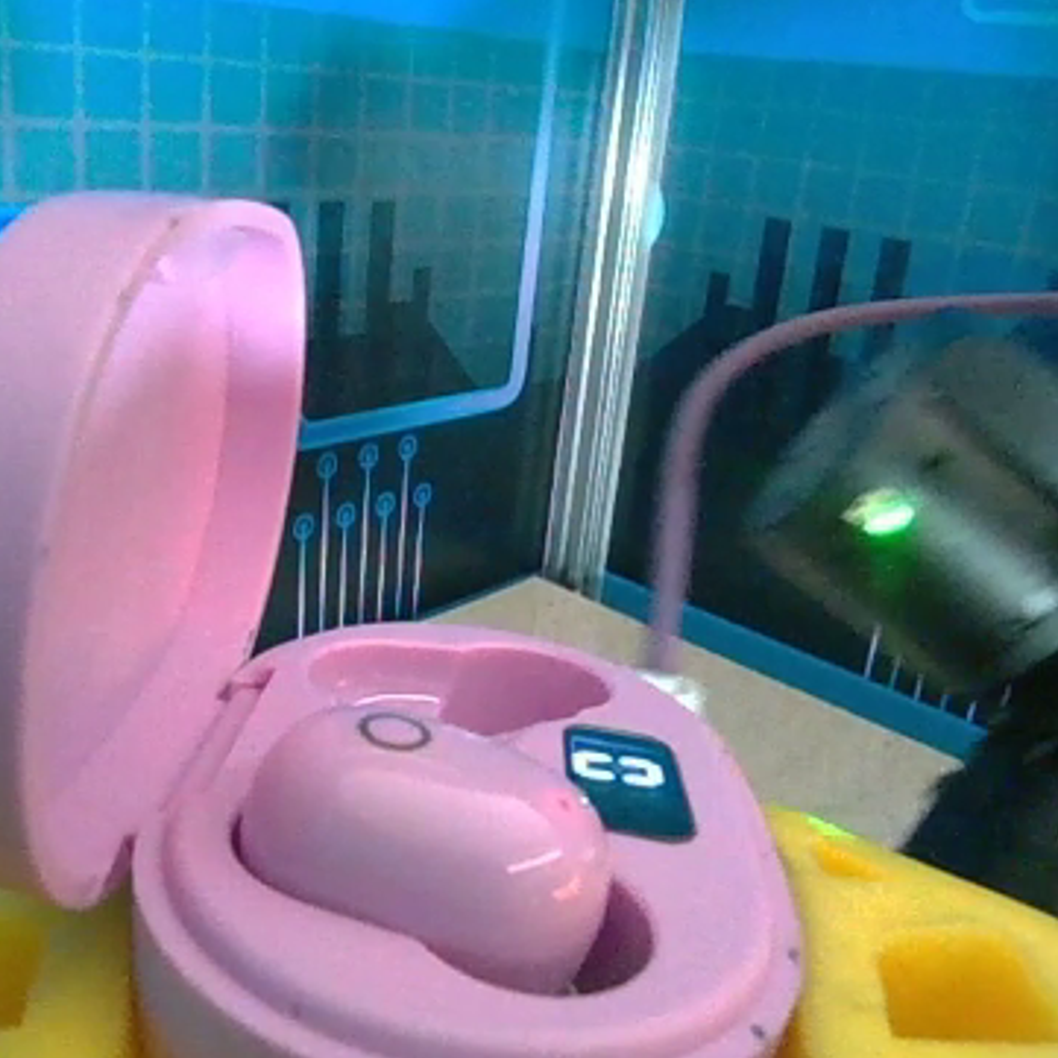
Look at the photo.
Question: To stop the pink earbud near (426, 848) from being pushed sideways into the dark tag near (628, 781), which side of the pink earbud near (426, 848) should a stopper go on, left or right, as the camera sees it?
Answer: right

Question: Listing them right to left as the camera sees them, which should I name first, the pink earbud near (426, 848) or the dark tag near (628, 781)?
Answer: the dark tag

